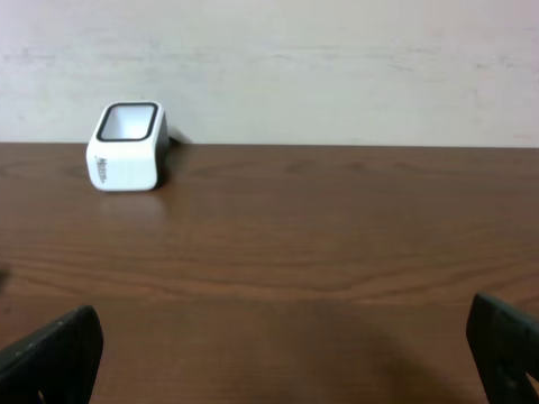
Compute the depth of the small white box seen at <128, 145> in camera coordinates. Report lengths in inches. A rough figure will do. Number only. 18
